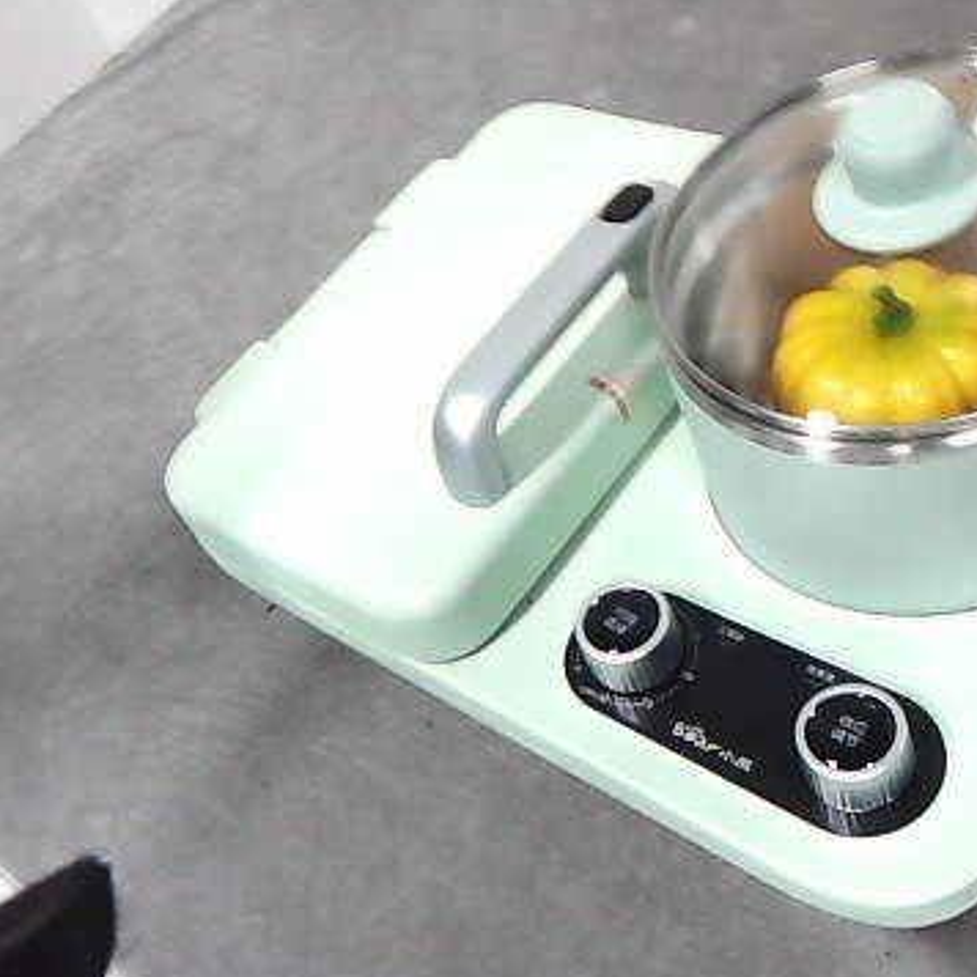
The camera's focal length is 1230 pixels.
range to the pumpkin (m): 0.40
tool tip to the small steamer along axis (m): 0.23
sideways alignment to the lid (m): 0.09 right
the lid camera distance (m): 0.34
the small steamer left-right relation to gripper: right
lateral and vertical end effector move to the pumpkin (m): 0.11 right, 0.00 up
